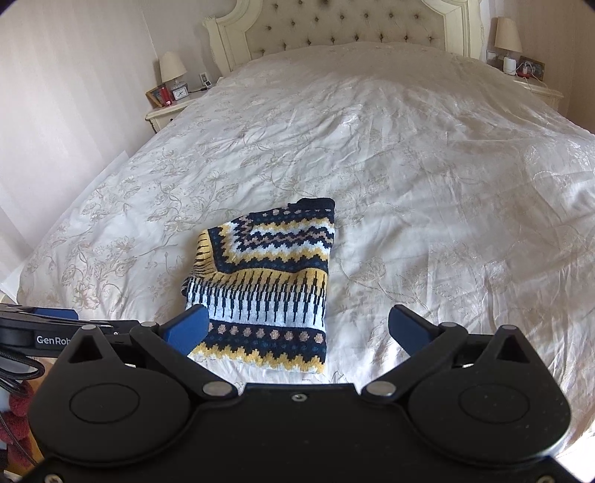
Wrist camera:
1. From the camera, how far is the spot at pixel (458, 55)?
116.8 centimeters.
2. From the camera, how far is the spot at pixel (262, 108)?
92.6 centimeters.
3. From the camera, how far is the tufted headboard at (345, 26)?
129.7 centimeters.
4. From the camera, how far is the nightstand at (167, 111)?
159.0 centimeters.
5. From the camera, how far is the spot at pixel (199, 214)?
54.5 centimeters.
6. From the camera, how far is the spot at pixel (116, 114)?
138.8 centimeters.
